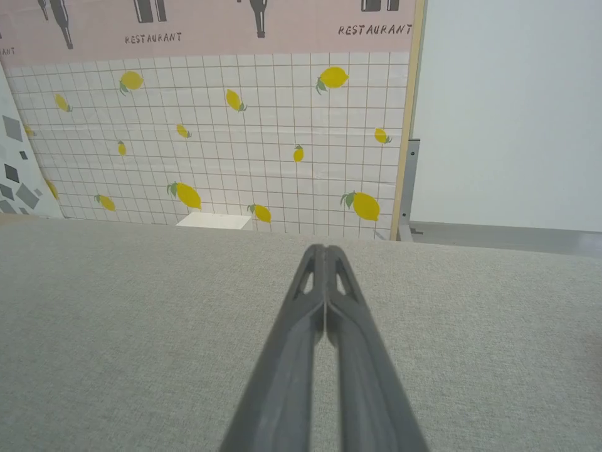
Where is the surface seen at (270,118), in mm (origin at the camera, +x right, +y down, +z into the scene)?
(-84, -299, 868)

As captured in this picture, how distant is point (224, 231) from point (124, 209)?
844 mm

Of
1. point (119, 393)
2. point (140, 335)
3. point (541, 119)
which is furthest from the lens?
point (541, 119)

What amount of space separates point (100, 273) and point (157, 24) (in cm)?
75.3

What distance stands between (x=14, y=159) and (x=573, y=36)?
5.946 ft

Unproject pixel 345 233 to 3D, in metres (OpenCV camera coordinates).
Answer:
(0.139, 0.023, 0.966)

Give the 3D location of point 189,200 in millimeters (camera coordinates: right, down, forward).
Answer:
(-373, -85, 1057)

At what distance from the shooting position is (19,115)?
104.6cm

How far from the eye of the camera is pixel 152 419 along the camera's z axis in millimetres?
215

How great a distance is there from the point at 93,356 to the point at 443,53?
0.98 meters

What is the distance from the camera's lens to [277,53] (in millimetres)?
788

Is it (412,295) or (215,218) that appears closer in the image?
(412,295)

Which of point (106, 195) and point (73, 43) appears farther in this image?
point (106, 195)

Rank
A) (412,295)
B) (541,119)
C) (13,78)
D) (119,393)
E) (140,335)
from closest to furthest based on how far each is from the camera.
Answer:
(119,393)
(140,335)
(412,295)
(541,119)
(13,78)

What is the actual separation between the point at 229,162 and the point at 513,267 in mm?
798

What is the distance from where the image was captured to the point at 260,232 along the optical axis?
1.564ft

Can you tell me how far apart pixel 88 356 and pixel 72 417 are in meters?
0.06

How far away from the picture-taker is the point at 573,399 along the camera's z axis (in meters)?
0.20

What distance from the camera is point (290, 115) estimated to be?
0.85 meters

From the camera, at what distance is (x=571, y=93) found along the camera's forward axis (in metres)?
0.79

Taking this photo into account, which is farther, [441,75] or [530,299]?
[441,75]

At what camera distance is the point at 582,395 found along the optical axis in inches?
8.08

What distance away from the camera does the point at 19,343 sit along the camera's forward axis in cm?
27.8
